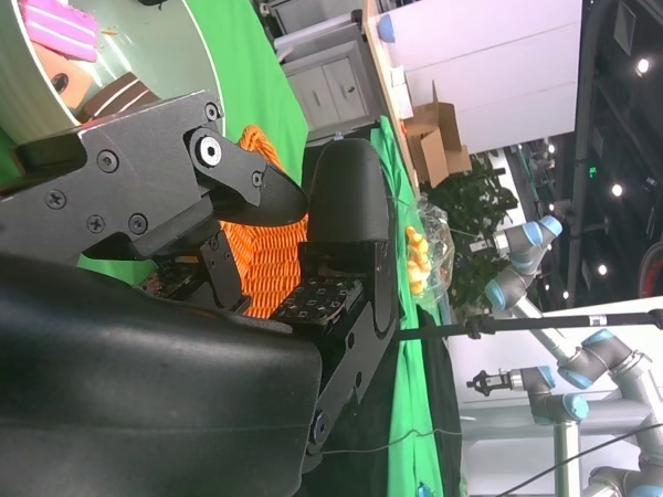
the surface at x=154, y=238 distance to camera - 10cm
the surface at x=438, y=177 distance to camera - 266cm
Euclidean the surface at x=416, y=397–the surface at x=451, y=69 - 215cm
